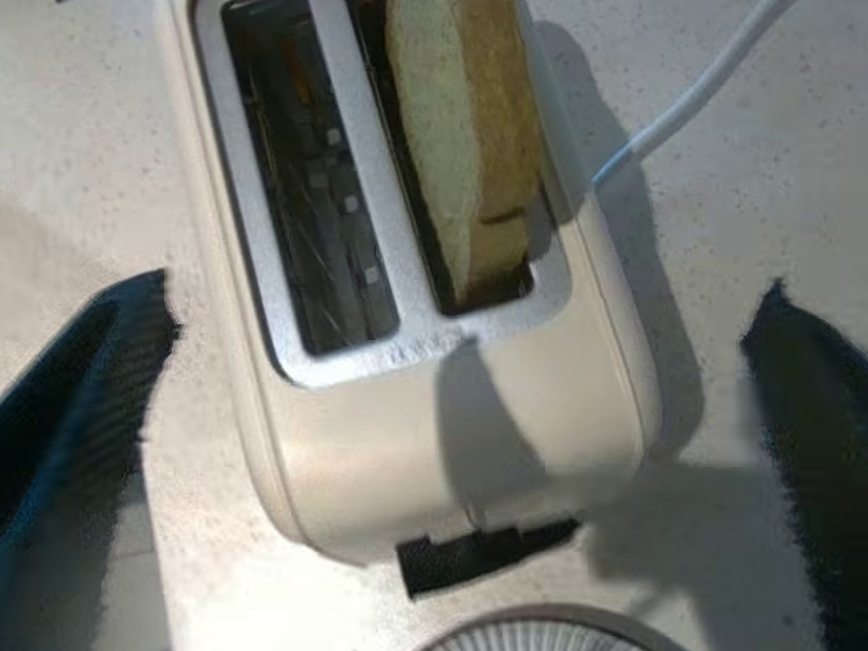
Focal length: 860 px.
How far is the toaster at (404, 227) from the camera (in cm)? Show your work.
Physical span ~ 12.1 cm
Opposite edges: (207, 285), (586, 174)
Span in pixels = sqrt((586 - 207)**2 + (285 - 174)**2) = 395 px
Depth = focal length * physical span / span in pixels = 860 * 12.1 / 395 = 26.3 cm
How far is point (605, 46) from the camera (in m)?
0.44
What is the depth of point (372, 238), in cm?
26.7
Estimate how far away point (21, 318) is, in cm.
44.6
